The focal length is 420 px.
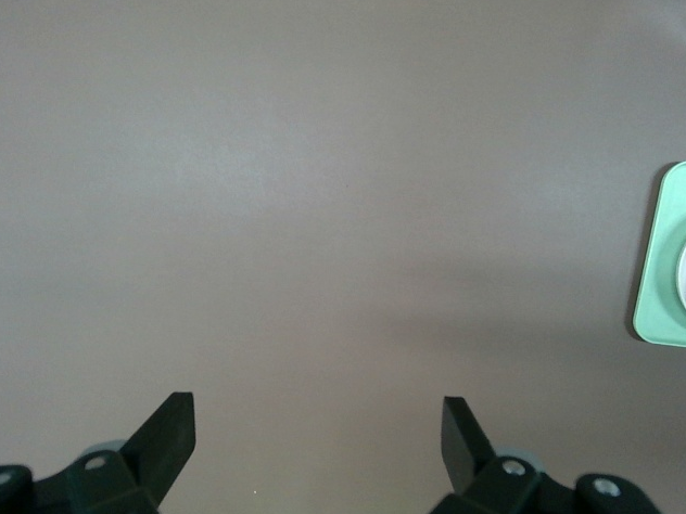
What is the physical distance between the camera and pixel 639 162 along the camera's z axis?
1.959 feet

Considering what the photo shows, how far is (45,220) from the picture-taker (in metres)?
0.644

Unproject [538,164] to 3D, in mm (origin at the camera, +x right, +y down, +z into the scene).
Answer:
(283, -134, 604)

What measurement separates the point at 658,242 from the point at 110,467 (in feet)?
2.356

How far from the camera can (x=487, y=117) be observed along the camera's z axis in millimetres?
600

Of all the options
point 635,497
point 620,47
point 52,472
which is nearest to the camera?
point 635,497

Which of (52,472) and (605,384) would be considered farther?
(52,472)

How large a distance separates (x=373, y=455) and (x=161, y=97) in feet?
2.085

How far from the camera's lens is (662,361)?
24.55 inches

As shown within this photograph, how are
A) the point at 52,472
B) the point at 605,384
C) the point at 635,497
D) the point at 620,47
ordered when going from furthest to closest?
the point at 52,472, the point at 605,384, the point at 620,47, the point at 635,497

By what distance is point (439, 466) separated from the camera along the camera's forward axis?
65.5cm

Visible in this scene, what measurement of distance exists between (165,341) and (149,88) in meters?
0.381

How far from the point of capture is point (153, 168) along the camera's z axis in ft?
2.062

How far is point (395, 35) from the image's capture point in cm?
59.4

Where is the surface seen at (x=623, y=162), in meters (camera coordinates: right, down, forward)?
(0.403, -0.136, 0.598)

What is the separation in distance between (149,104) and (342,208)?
1.060ft

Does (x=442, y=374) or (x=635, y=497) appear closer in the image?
(x=635, y=497)

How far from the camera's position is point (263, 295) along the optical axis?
25.23 inches

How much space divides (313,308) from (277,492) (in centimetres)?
31.2

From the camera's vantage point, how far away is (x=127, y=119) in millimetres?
623

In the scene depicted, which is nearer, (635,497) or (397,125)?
(635,497)

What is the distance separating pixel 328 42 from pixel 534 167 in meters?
0.346

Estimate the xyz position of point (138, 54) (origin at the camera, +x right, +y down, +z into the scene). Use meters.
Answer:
(-0.298, -0.295, 0.613)
